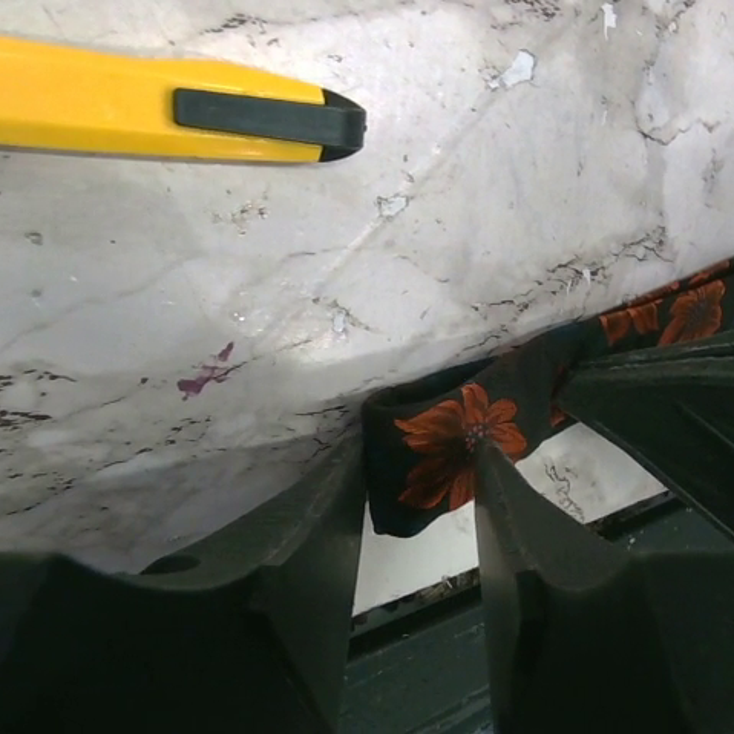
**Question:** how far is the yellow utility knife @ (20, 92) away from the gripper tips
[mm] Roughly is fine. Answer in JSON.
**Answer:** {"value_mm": 103}

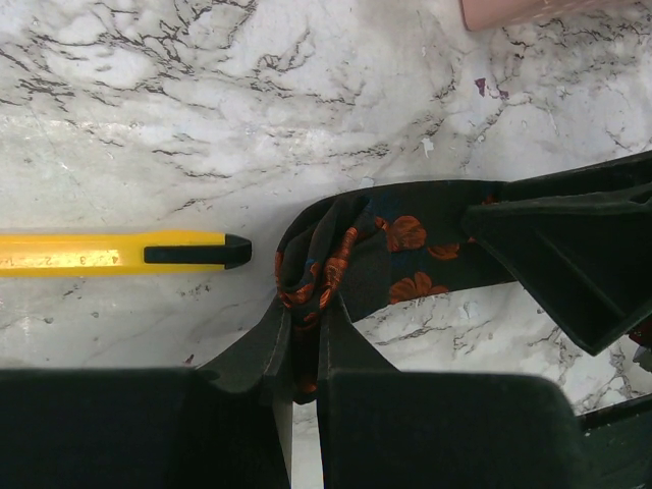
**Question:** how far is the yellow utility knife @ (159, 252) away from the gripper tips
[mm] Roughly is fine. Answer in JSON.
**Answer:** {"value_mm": 57}

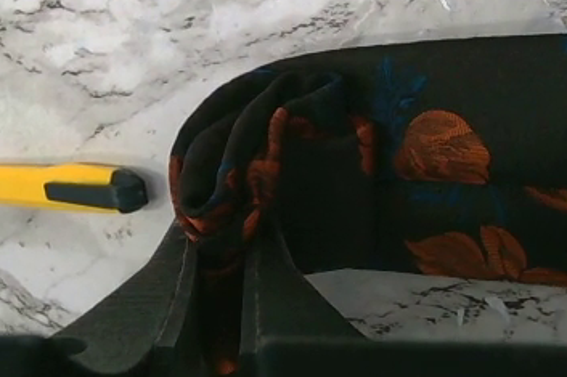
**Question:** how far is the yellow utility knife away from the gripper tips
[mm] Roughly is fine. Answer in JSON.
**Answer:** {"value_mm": 88}

